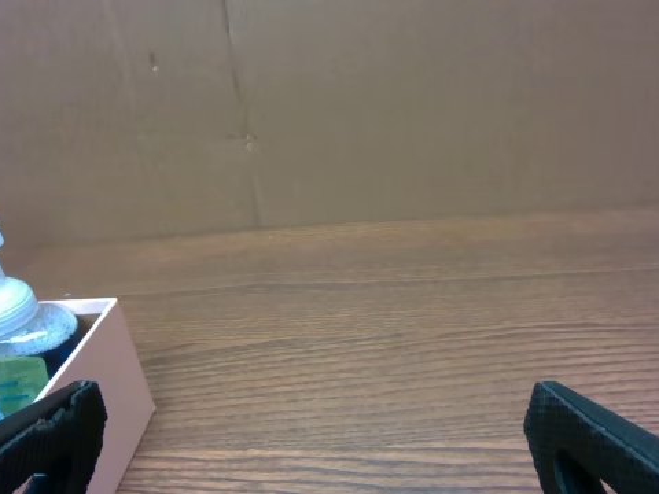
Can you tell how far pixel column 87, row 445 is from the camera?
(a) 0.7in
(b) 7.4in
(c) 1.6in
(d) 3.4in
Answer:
d
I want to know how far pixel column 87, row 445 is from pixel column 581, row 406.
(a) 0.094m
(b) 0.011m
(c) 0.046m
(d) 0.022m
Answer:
a
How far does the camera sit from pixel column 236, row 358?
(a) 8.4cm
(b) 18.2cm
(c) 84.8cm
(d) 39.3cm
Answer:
d
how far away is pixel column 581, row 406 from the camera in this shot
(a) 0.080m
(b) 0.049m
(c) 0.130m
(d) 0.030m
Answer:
a
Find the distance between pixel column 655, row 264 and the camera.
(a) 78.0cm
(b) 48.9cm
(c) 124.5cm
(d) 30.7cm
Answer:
b
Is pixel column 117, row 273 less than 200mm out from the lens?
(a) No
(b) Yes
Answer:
a
